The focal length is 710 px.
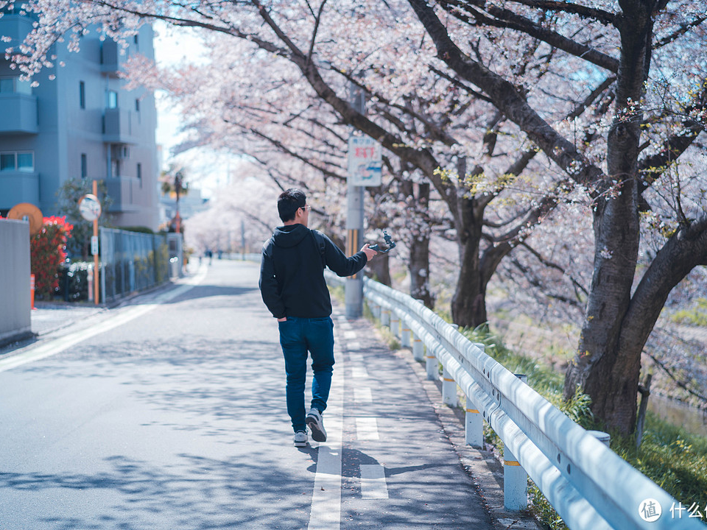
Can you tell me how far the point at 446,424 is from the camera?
584 centimetres

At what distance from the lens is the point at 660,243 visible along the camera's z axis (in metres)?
7.53

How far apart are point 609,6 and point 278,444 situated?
4901 millimetres

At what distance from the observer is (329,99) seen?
31.4 ft

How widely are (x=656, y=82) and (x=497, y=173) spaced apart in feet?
19.1

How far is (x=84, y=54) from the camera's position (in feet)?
95.6

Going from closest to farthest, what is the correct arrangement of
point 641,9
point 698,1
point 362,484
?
1. point 362,484
2. point 641,9
3. point 698,1

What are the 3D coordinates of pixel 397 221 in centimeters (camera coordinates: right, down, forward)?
(113, -111, 1820)

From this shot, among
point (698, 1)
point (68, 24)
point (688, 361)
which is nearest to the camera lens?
point (698, 1)

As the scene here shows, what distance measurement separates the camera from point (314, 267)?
510 centimetres

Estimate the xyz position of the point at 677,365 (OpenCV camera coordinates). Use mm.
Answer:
(6623, 2052, 14330)

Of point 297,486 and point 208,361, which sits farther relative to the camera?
point 208,361

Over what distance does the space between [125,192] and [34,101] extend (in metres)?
6.48

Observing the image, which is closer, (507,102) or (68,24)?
(507,102)

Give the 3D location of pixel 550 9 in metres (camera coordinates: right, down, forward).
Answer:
(1.63, -2.12, 5.83)

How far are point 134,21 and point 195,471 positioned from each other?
28.0 feet

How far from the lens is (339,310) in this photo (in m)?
16.2

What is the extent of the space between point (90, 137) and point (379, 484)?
28539mm

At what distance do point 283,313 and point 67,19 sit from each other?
26.4ft

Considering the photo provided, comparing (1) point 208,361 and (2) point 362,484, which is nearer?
(2) point 362,484

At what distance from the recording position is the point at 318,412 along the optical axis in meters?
5.11

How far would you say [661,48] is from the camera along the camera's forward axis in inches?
330

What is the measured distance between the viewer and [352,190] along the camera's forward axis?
14346mm
